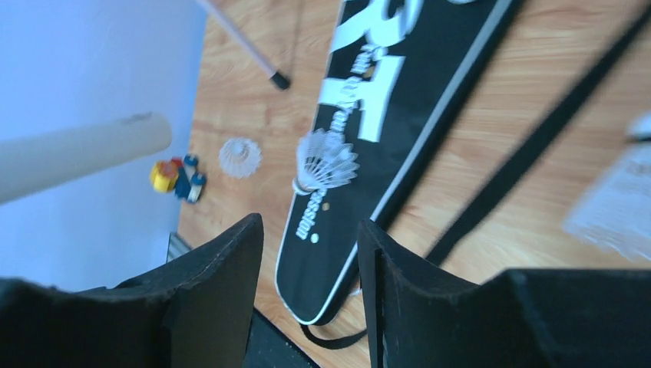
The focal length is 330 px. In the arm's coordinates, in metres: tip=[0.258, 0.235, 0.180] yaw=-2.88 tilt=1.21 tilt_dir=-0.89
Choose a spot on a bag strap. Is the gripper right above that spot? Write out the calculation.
Bag strap: at (530, 151)
Going straight down, the gripper lands at: (470, 225)
Offset right in the picture ≈ 0.047 m
Offset up in the picture ≈ 0.051 m
Picture right, in the arm's axes = (cos(yaw), sin(yaw)) = (cos(-2.88), sin(-2.88)) = (-0.966, -0.259)
Picture up, in the arm's axes = (-sin(yaw), cos(yaw)) = (0.259, -0.966)
Move = offset right · picture right + offset up · picture up = 0.047 · (-0.966, -0.259) + 0.051 · (0.259, -0.966) = (-0.032, -0.061) m
Target = tip + move = (0.258, 0.235) + (-0.032, -0.061) = (0.226, 0.174) m
Length of the move = √((-0.032)² + (-0.061)²) = 0.069 m
Lined up (within 0.02 m)? 0.069 ≥ 0.02, so no
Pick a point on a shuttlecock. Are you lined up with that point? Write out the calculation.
Shuttlecock: at (326, 166)
Going straight down, the gripper lands at: (470, 225)
Offset right in the picture ≈ -0.129 m
Offset up in the picture ≈ 0.061 m
Picture right, in the arm's axes = (cos(yaw), sin(yaw)) = (cos(-2.88), sin(-2.88)) = (-0.966, -0.259)
Picture up, in the arm's axes = (-sin(yaw), cos(yaw)) = (0.259, -0.966)
Move = offset right · picture right + offset up · picture up = -0.129 · (-0.966, -0.259) + 0.061 · (0.259, -0.966) = (0.140, -0.026) m
Target = tip + move = (0.258, 0.235) + (0.140, -0.026) = (0.398, 0.209) m
Length of the move = √(0.140² + (-0.026)²) = 0.142 m
Lined up (within 0.02 m)? 0.142 ≥ 0.02, so no
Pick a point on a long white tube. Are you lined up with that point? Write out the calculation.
Long white tube: at (48, 159)
Going straight down, the gripper lands at: (470, 225)
Offset right in the picture ≈ -0.317 m
Offset up in the picture ≈ 0.070 m
Picture right, in the arm's axes = (cos(yaw), sin(yaw)) = (cos(-2.88), sin(-2.88)) = (-0.966, -0.259)
Picture up, in the arm's axes = (-sin(yaw), cos(yaw)) = (0.259, -0.966)
Move = offset right · picture right + offset up · picture up = -0.317 · (-0.966, -0.259) + 0.070 · (0.259, -0.966) = (0.324, 0.014) m
Target = tip + move = (0.258, 0.235) + (0.324, 0.014) = (0.582, 0.249) m
Length of the move = √(0.324² + 0.014²) = 0.324 m
Lined up (within 0.02 m)? 0.324 ≥ 0.02, so no
